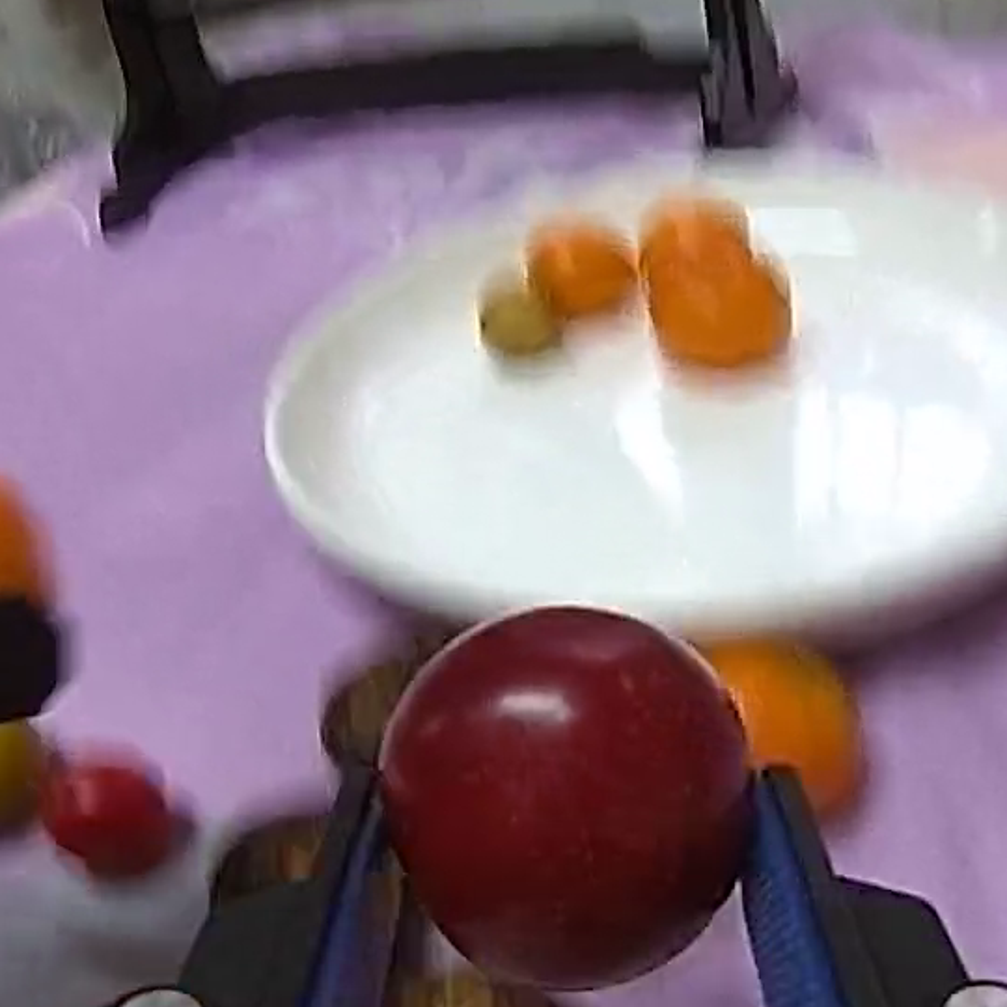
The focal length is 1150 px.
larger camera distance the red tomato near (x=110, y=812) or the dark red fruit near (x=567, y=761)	red tomato
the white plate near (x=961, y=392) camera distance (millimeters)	330
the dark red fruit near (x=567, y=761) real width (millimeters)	35
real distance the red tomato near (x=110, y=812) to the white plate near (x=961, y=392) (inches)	10.2
